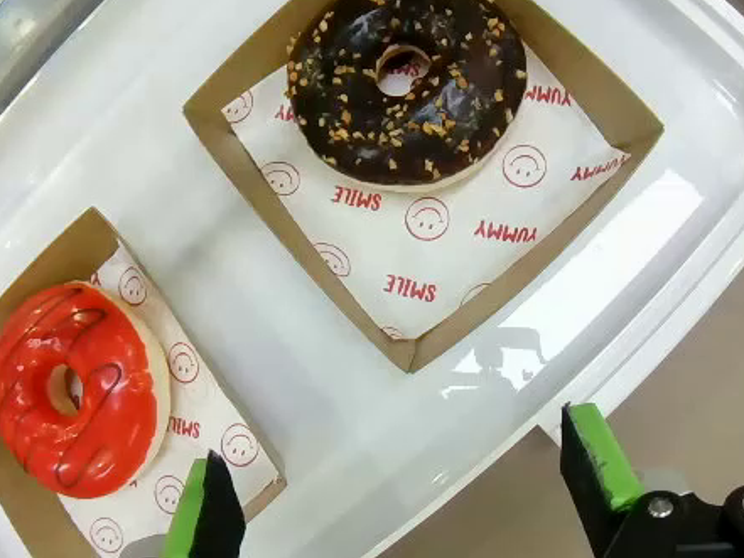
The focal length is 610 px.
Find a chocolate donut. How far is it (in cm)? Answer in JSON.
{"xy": [422, 137], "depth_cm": 21.5}
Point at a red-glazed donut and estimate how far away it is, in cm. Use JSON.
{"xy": [88, 452], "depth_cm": 23.5}
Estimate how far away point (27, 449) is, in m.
0.239
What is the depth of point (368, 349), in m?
0.240
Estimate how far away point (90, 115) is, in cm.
29.1
